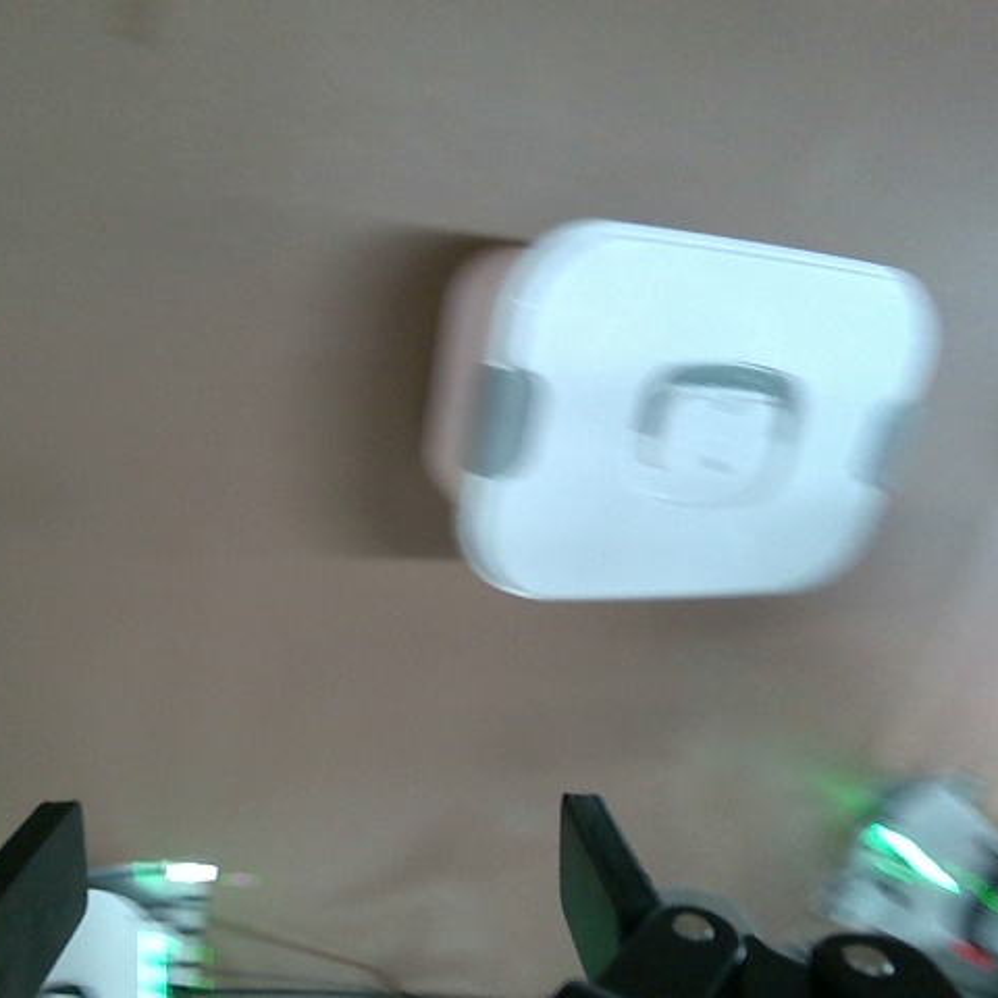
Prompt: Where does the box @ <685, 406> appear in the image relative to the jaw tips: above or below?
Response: Above

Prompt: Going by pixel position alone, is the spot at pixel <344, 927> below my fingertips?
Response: Yes

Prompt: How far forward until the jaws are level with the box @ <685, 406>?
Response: 357 millimetres

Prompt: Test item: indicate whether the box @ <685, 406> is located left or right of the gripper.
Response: Right

